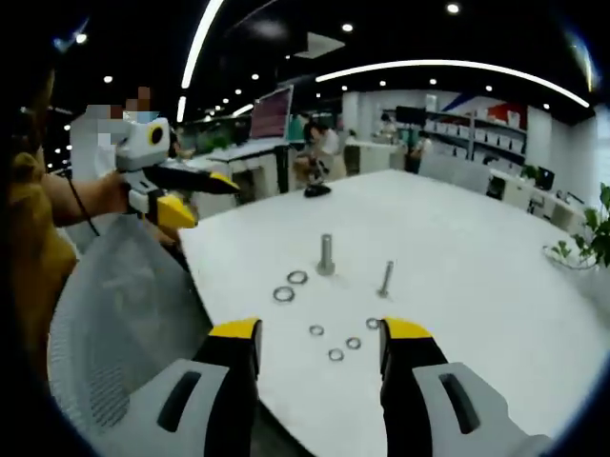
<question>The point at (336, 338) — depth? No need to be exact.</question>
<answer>About 224mm.</answer>
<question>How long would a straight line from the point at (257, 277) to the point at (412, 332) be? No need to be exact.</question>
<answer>They're about 291mm apart.</answer>
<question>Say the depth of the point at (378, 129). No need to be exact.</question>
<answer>Approximately 4070mm.</answer>
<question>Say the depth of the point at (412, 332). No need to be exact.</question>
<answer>It's roughly 81mm from the lens.</answer>
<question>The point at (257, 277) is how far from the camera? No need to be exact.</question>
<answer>It's about 333mm away.</answer>
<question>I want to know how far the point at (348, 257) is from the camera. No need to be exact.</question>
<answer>378mm, roughly.</answer>
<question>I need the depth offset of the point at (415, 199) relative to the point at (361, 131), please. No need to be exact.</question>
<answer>Just about -3656mm.</answer>
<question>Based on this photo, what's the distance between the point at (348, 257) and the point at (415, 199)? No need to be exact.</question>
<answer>About 474mm.</answer>
